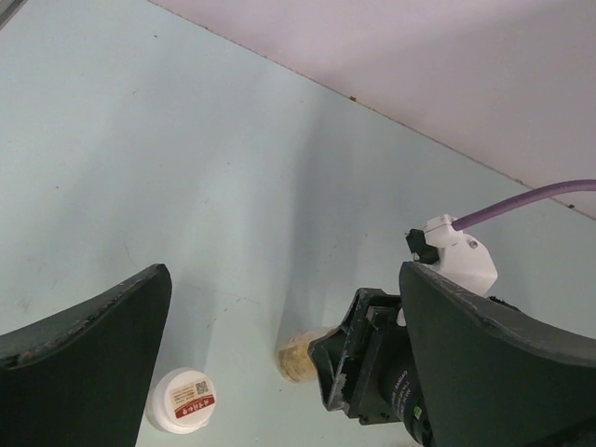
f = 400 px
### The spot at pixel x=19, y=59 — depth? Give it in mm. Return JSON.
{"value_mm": 464}

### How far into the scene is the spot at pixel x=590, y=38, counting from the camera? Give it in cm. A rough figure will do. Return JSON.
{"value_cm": 56}

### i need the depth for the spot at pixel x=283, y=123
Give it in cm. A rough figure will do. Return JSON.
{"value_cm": 60}

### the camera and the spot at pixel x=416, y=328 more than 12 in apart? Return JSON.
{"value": false}

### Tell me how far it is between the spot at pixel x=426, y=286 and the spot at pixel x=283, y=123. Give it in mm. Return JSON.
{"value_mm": 511}

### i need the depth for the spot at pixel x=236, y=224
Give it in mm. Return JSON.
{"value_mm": 493}

